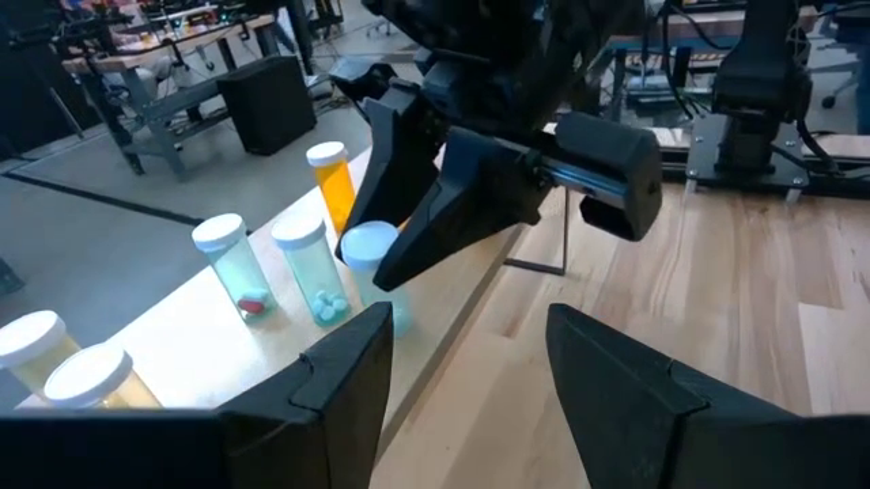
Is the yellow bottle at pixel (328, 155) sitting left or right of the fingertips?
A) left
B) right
A) left
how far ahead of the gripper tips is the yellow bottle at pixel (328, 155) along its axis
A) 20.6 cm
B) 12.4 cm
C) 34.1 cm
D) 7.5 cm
A) 20.6 cm
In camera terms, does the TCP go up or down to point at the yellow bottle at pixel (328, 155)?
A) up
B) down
A) up
